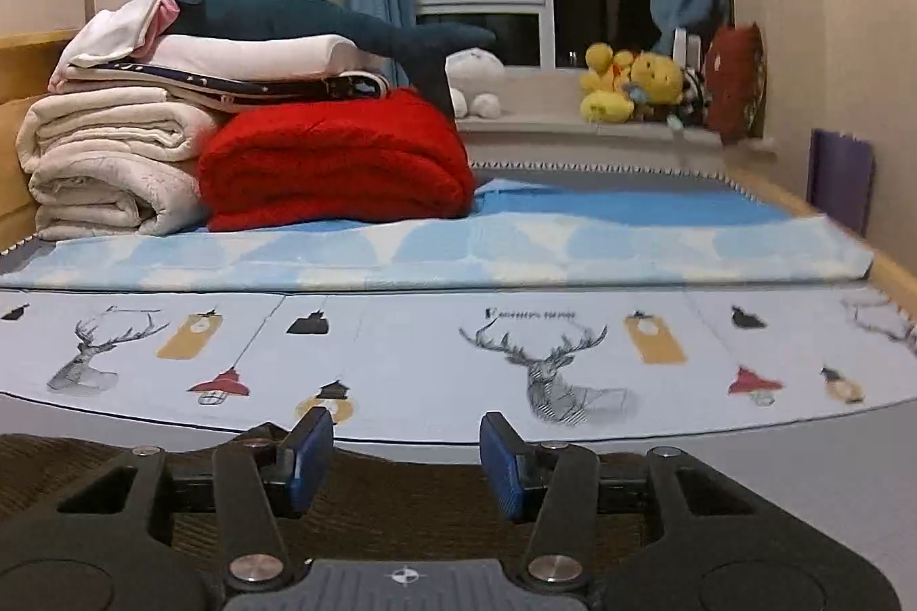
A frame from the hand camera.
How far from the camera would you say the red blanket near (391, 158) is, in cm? 97.0
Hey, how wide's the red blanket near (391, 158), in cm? 25.1
